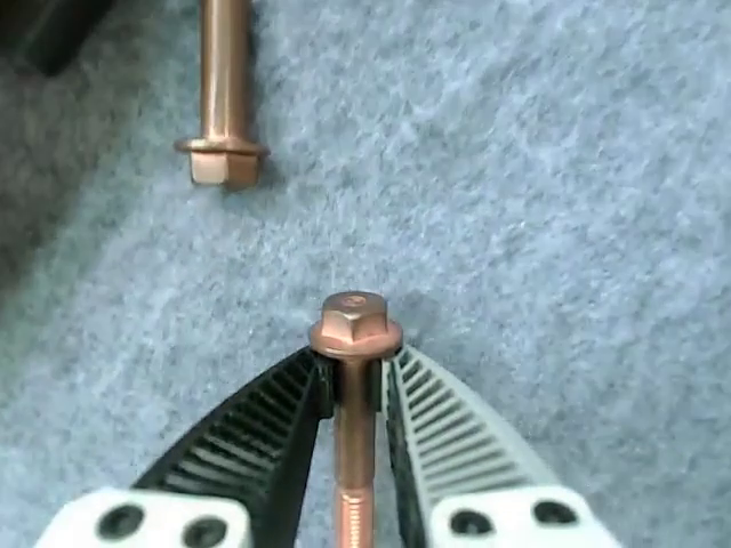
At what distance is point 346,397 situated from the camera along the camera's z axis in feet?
0.372

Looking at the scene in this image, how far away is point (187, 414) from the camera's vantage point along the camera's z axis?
13.5 cm

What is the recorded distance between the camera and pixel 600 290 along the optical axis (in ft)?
0.389

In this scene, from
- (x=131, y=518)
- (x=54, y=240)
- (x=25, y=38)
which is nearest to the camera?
(x=131, y=518)

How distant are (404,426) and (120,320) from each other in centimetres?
7.9

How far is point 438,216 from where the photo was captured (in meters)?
0.119

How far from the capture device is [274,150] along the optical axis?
118 mm

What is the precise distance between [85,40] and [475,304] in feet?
0.348

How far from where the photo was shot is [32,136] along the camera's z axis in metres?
0.122

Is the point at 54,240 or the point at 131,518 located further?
the point at 54,240

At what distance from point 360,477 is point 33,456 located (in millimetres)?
94

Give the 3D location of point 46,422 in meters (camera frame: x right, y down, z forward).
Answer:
(-0.084, 0.042, 0.140)

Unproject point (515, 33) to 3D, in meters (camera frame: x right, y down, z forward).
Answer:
(0.034, -0.050, 0.110)

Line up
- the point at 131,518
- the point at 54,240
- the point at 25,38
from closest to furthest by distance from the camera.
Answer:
the point at 131,518 → the point at 25,38 → the point at 54,240

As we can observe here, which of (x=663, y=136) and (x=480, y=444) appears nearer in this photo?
(x=480, y=444)

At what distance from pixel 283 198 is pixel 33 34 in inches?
2.38

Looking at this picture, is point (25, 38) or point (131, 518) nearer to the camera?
point (131, 518)

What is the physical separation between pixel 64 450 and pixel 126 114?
9.2 centimetres

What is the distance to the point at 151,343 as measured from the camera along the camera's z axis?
0.131m

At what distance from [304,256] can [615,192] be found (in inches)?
2.82

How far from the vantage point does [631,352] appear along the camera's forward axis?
0.120 m

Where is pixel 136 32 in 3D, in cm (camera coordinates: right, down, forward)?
(-4.9, -5.2, 11.4)

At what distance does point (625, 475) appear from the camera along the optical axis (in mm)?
128
